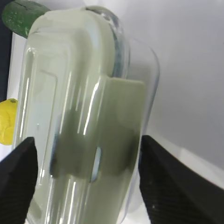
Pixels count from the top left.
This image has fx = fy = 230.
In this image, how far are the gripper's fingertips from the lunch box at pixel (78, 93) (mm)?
33 mm
